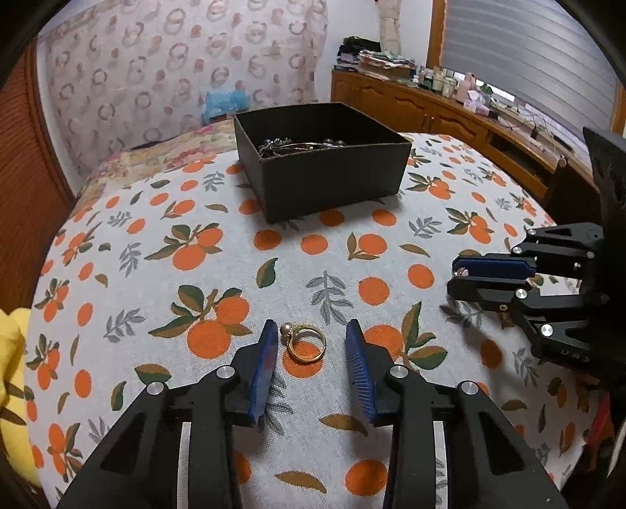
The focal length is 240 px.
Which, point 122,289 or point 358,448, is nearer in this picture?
point 358,448

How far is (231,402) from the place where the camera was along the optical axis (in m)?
0.066

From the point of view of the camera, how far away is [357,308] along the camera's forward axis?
14.2 centimetres

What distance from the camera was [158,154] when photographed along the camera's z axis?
3.021 feet

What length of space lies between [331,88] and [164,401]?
245.1cm

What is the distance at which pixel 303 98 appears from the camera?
174.2 cm

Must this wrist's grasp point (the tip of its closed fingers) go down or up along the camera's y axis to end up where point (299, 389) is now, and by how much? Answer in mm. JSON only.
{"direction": "down", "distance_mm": 28}

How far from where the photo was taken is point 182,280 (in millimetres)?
148

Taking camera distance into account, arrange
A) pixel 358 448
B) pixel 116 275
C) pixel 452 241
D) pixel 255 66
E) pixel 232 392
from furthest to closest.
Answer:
pixel 255 66, pixel 452 241, pixel 116 275, pixel 358 448, pixel 232 392

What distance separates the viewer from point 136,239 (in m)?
0.170

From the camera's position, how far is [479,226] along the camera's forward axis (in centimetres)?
19.9

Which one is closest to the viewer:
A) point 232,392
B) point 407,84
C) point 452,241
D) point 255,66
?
point 232,392

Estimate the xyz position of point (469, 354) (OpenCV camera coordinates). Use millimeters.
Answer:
(100, 56, 122)

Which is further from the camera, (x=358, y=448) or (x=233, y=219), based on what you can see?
(x=233, y=219)

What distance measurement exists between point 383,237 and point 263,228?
9.2 centimetres

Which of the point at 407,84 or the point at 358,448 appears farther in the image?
the point at 407,84

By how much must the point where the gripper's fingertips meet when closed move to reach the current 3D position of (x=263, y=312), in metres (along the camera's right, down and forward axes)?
(-0.028, -0.008, 0.007)

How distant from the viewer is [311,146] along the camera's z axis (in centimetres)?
24.3

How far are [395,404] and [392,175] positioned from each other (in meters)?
0.183

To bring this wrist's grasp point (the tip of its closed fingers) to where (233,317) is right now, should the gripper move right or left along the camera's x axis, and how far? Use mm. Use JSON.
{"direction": "left", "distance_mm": 47}

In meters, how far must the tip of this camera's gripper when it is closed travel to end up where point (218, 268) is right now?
0.077

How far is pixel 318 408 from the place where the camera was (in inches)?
4.15

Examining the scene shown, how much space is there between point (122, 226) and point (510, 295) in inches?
12.34

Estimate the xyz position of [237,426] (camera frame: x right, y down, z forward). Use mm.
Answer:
(-38, 80, 96)

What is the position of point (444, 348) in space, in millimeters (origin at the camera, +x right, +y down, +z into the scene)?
(80, 50, 125)

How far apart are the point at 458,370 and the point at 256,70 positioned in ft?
7.104

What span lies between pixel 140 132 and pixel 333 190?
2043mm
